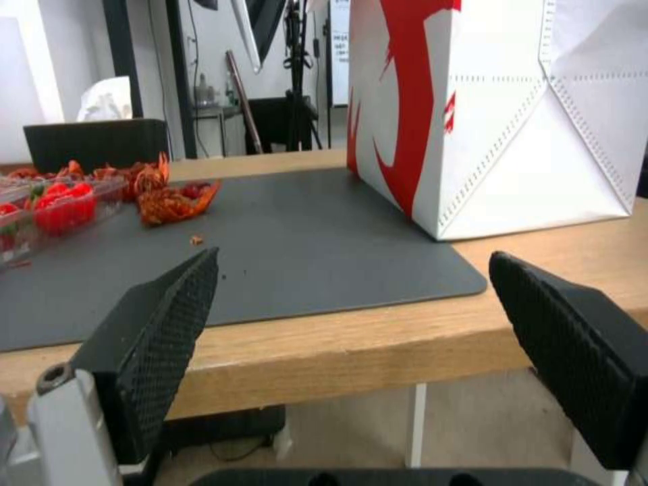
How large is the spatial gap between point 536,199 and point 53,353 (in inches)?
13.98

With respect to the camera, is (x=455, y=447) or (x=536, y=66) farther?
(x=455, y=447)

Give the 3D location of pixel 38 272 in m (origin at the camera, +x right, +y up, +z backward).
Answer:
(-0.238, -0.016, -0.270)

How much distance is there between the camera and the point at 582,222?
292 mm

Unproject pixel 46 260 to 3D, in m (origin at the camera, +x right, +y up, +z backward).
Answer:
(-0.246, -0.009, -0.288)

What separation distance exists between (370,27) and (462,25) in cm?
13.2

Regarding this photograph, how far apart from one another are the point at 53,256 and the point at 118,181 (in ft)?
0.41

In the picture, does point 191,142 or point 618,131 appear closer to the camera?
point 618,131

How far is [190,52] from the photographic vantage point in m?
2.43

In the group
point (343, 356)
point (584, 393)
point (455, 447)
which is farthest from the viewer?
point (455, 447)

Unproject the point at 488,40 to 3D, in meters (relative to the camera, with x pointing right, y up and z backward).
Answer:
(0.121, 0.114, -0.240)

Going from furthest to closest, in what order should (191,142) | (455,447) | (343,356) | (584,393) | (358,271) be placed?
(191,142) → (455,447) → (358,271) → (343,356) → (584,393)

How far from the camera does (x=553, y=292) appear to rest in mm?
89

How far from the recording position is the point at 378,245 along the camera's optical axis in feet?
0.90

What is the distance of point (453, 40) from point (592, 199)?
0.577 ft

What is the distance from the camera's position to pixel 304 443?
1188mm

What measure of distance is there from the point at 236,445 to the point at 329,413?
0.36 metres

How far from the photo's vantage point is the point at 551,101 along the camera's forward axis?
26.5cm

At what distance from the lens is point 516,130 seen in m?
0.26

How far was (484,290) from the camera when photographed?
0.21m

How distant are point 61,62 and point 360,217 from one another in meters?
0.79

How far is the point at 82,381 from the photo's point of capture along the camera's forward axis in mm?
65

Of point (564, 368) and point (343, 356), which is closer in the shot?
point (564, 368)
